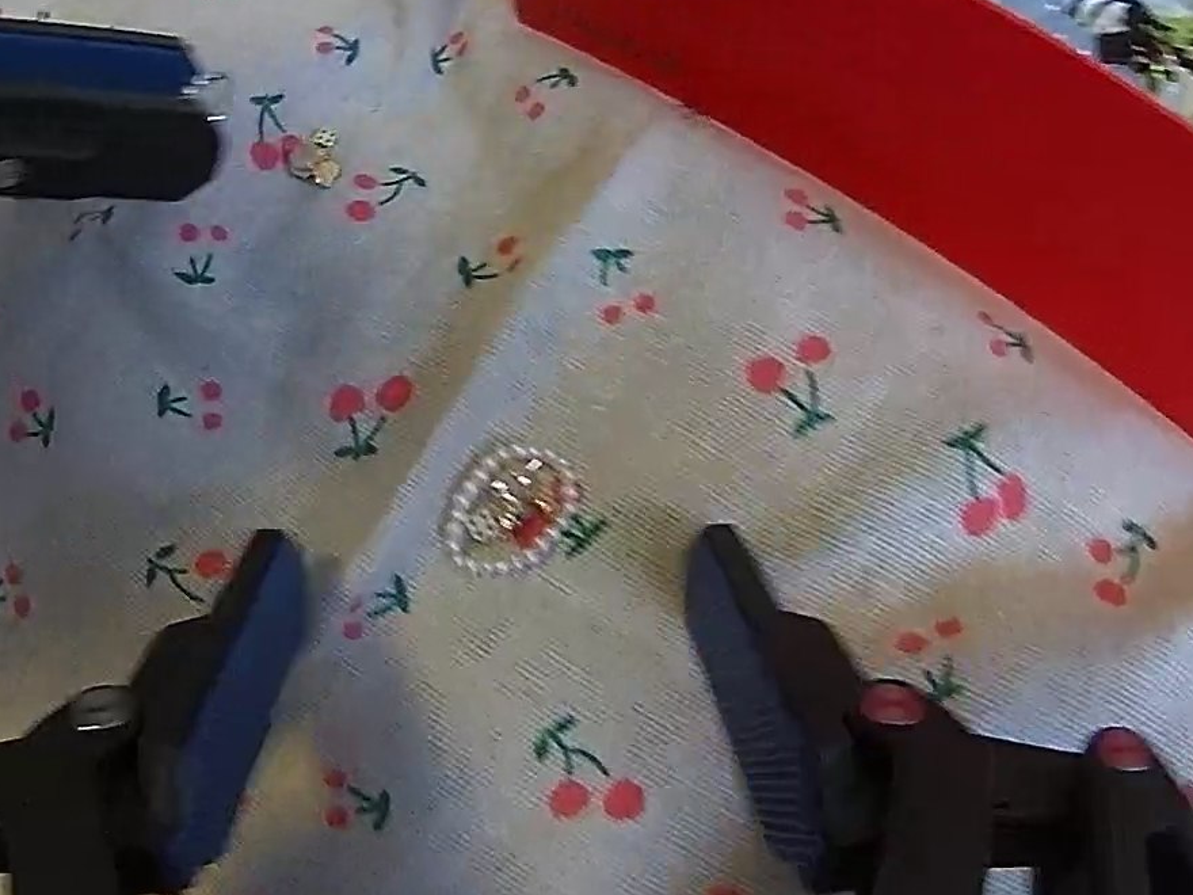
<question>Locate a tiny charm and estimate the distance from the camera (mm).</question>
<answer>(x=313, y=162), 163 millimeters</answer>
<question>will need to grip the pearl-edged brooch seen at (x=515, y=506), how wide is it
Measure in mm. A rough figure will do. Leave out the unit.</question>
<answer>19</answer>
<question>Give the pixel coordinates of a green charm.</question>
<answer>not in this picture</answer>
